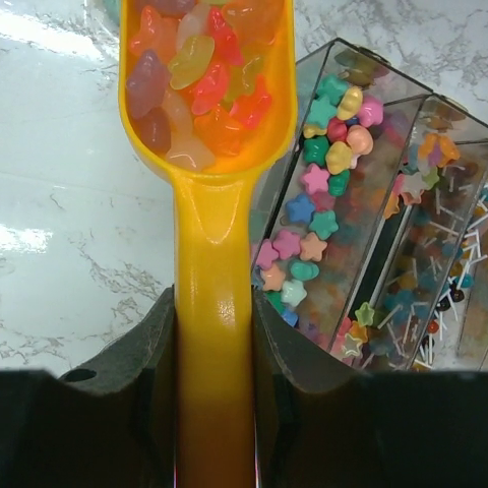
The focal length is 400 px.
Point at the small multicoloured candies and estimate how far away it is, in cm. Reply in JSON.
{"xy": [202, 71], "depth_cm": 12.6}
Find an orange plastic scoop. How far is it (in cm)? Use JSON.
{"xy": [216, 304], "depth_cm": 11.4}
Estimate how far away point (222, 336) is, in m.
0.11
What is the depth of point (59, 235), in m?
0.27
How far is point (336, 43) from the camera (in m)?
0.24
